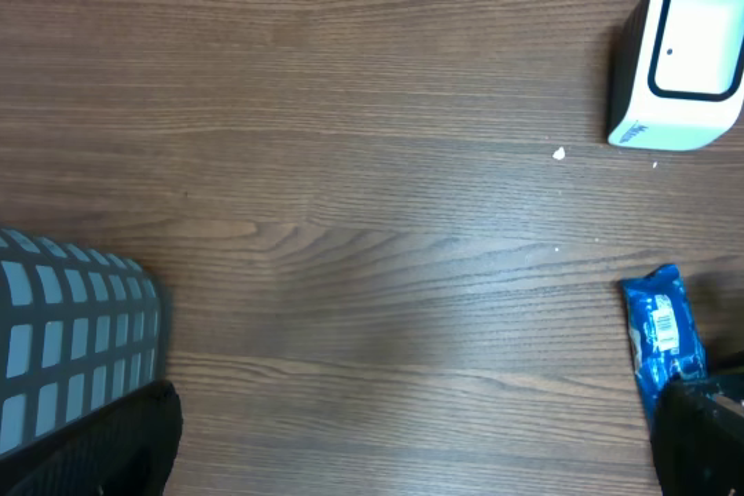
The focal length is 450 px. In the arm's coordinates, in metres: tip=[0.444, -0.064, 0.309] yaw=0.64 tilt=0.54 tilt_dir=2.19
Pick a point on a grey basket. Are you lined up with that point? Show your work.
Grey basket: at (66, 303)
Spot straight below the gripper: (404, 317)
Offset right in the image ≈ -0.195 m
Offset up in the image ≈ 0.014 m
Image right, in the arm's axes = (cos(yaw), sin(yaw)) = (cos(0.64), sin(0.64)) = (0.802, 0.597)
Image up, in the arm's axes = (-sin(yaw), cos(yaw)) = (-0.597, 0.802)
Move = offset right × image right + offset up × image up = -0.195 × (0.802, 0.597) + 0.014 × (-0.597, 0.802) = (-0.165, -0.105) m
Target = tip + move = (0.444, -0.064) + (-0.165, -0.105) = (0.279, -0.169) m
Length of the move = √((-0.165)² + (-0.105)²) = 0.196 m
Lined up (within 0.02 m)? 0.196 ≥ 0.02, so no
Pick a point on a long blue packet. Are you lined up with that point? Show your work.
Long blue packet: at (670, 350)
Spot straight below the gripper: (404, 317)
Offset right in the image ≈ 0.226 m
Offset up in the image ≈ -0.024 m
Image right, in the arm's axes = (cos(yaw), sin(yaw)) = (cos(0.64), sin(0.64)) = (0.802, 0.597)
Image up, in the arm's axes = (-sin(yaw), cos(yaw)) = (-0.597, 0.802)
Move = offset right × image right + offset up × image up = 0.226 × (0.802, 0.597) + (-0.024) × (-0.597, 0.802) = (0.196, 0.116) m
Target = tip + move = (0.444, -0.064) + (0.196, 0.116) = (0.640, 0.052) m
Length of the move = √(0.196² + 0.116²) = 0.228 m
Lined up (within 0.02 m)? 0.228 ≥ 0.02, so no
